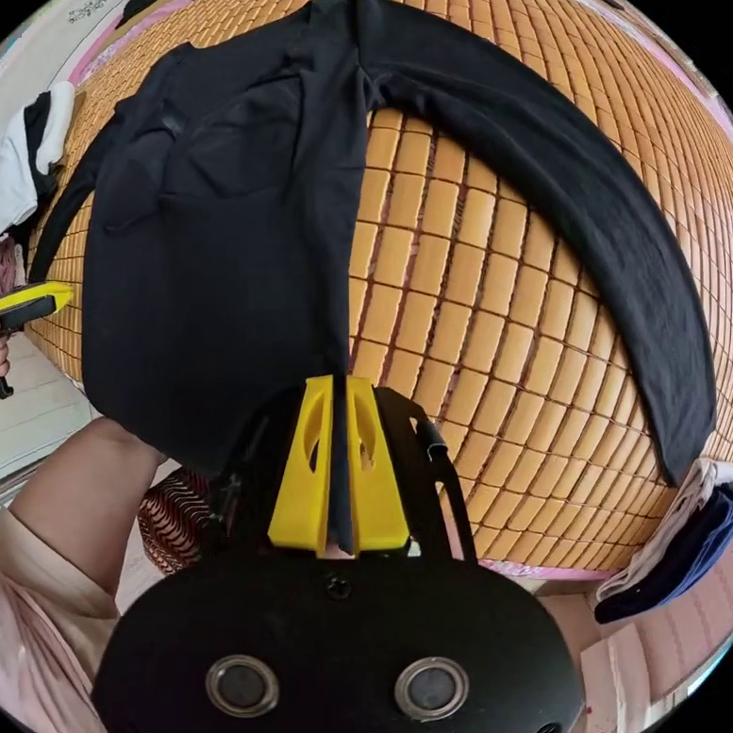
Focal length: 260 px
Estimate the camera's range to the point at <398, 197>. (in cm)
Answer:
16.4 cm.
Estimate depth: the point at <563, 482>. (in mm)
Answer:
182 mm.
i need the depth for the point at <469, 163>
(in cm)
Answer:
15.1 cm.
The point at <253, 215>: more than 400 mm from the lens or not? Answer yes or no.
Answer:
No.
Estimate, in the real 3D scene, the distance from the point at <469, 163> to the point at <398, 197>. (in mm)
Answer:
59 mm.
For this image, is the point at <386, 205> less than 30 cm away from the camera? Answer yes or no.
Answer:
Yes.
